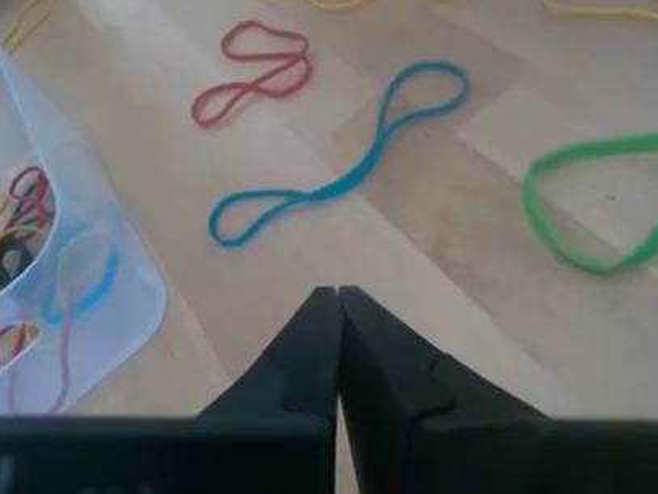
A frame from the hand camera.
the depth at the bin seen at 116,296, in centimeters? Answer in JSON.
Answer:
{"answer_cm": 26.0}
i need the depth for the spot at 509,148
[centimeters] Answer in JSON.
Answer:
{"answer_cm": 22.5}
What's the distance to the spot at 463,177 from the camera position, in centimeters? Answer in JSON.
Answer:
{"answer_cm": 22.6}
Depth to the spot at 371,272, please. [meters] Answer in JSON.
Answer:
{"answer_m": 0.220}
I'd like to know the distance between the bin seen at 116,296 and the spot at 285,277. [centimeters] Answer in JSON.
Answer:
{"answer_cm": 9.3}
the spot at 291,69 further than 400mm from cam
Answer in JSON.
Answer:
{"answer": false}
